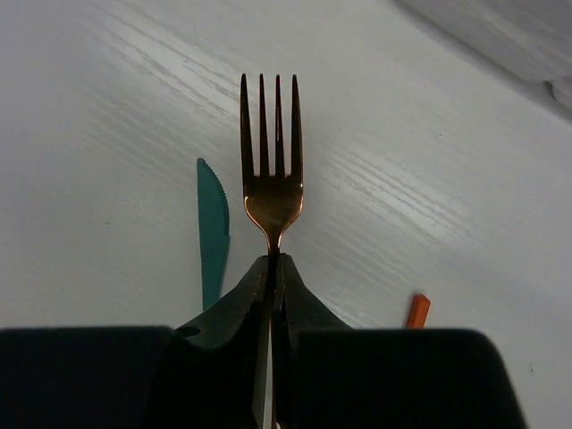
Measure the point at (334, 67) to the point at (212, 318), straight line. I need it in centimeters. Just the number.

12.1

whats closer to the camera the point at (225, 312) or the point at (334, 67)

point at (225, 312)

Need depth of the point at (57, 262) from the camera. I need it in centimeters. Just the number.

17.0

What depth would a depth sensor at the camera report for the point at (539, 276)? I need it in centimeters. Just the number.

18.3

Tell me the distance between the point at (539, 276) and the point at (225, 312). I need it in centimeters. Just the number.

17.6

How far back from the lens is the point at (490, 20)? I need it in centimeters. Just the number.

13.2

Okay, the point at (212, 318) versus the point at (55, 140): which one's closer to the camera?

point at (212, 318)

